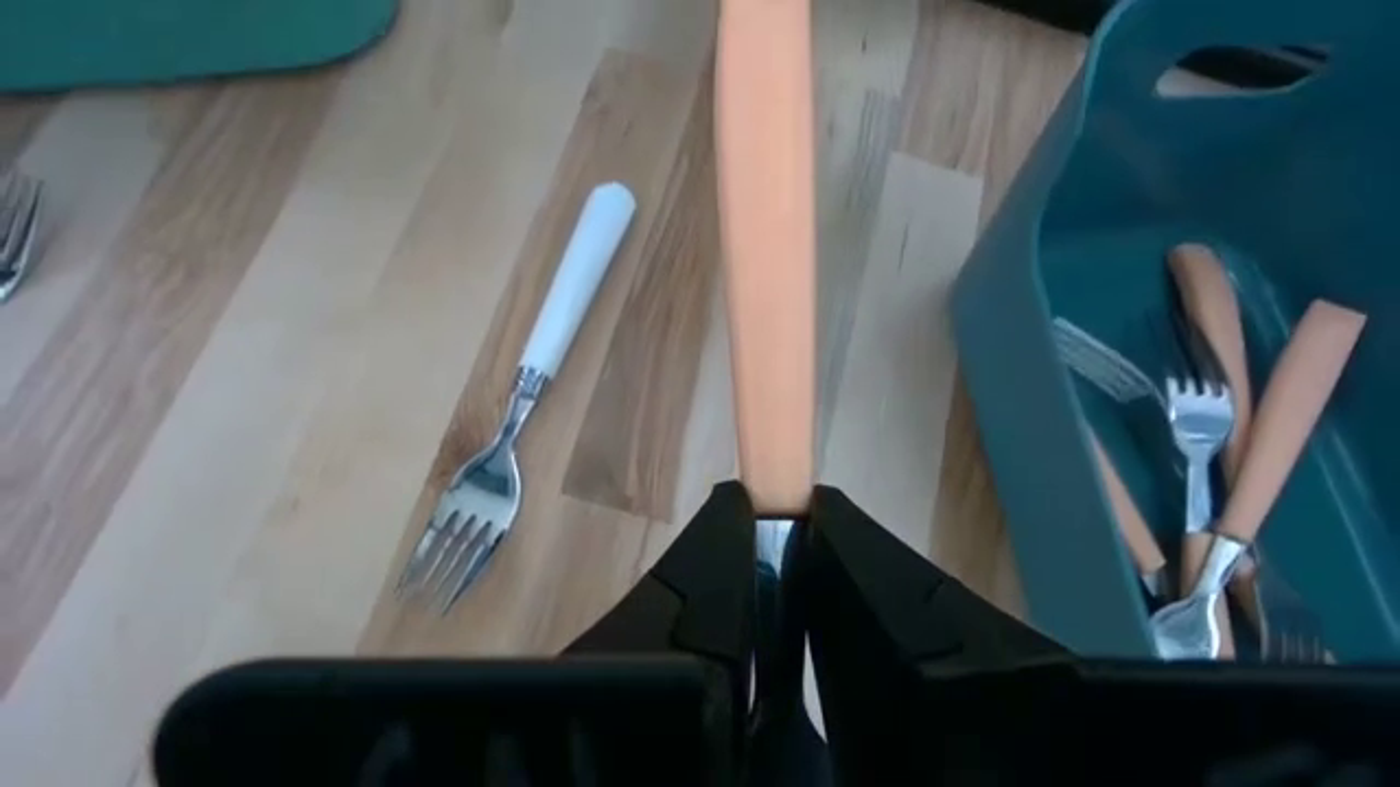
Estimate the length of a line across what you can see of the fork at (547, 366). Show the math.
Real span ≈ 16.0 cm
Edges: (433, 596), (631, 198)
Span in pixels = sqrt((631 - 433)^2 + (596 - 198)^2) = 445 px
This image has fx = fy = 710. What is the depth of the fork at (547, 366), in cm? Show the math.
Depth = focal length * real span / span in pixels = 710 * 16.0 / 445 = 25.5 cm
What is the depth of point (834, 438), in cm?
26.1
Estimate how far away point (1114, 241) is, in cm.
30.2
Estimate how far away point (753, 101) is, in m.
0.092
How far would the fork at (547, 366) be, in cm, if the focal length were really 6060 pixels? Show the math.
Depth = focal length * real span / span in pixels = 6060 * 16.0 / 445 = 217.9 cm
